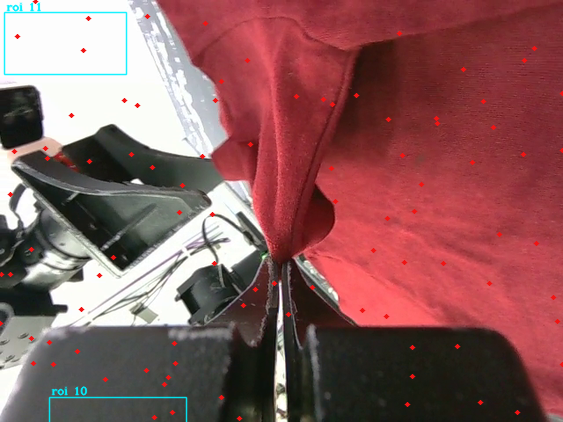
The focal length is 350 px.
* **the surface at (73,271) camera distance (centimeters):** 29.7
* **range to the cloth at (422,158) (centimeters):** 16.0
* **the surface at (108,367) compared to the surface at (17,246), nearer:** surface at (108,367)
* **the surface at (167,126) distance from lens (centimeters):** 63.5
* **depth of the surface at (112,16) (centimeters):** 45.8
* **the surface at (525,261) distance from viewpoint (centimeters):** 14.3
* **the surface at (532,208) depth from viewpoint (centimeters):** 12.7
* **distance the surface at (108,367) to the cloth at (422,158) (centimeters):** 15.7
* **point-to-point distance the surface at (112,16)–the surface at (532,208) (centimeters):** 53.4
